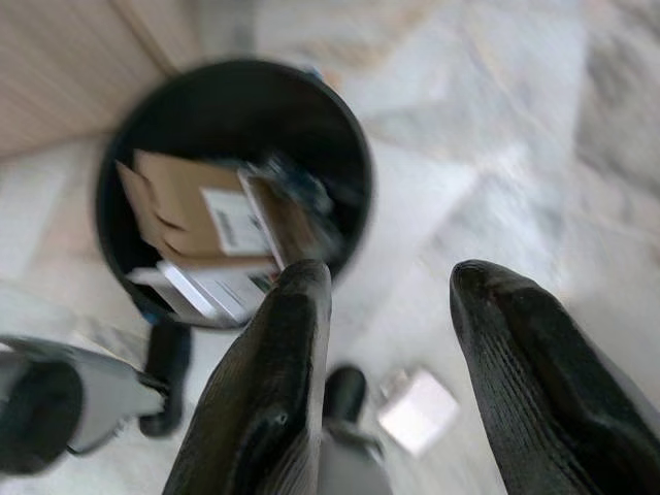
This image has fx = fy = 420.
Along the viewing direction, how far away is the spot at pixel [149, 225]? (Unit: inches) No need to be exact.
17 in
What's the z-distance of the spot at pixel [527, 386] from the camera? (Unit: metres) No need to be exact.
0.06 m
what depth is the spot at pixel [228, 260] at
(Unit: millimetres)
464 mm
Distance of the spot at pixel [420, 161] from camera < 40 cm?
No
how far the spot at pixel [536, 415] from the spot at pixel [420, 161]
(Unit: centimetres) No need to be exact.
63 cm
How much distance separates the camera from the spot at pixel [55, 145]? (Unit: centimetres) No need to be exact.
72 cm
